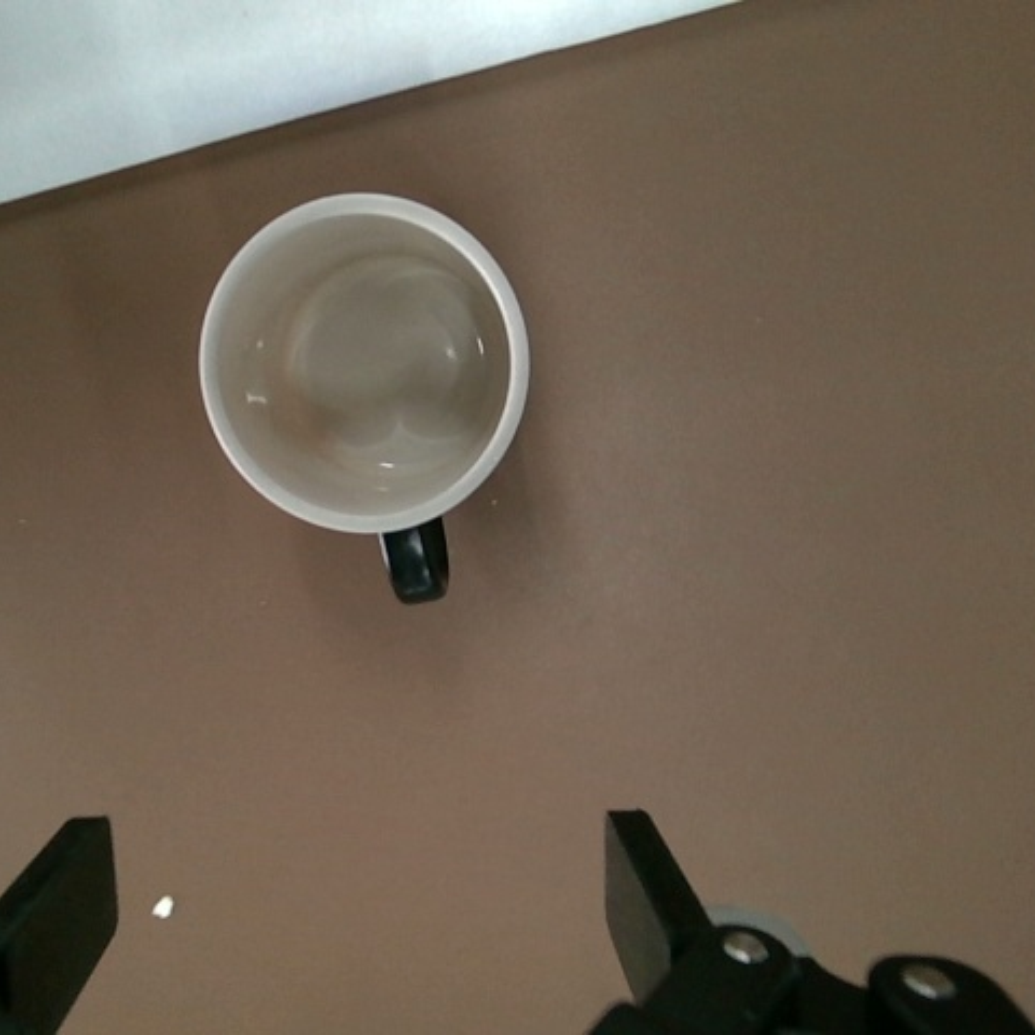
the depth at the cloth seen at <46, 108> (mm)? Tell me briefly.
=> The range from the camera to the cloth seen at <46, 108> is 318 mm.
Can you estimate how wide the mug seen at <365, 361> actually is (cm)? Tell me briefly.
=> In reality, the mug seen at <365, 361> is 10.1 cm wide.
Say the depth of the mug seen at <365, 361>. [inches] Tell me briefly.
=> The mug seen at <365, 361> sits 12.8 in from the camera.
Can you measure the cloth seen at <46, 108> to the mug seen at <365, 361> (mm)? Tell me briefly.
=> The cloth seen at <46, 108> and the mug seen at <365, 361> are 156 mm apart.
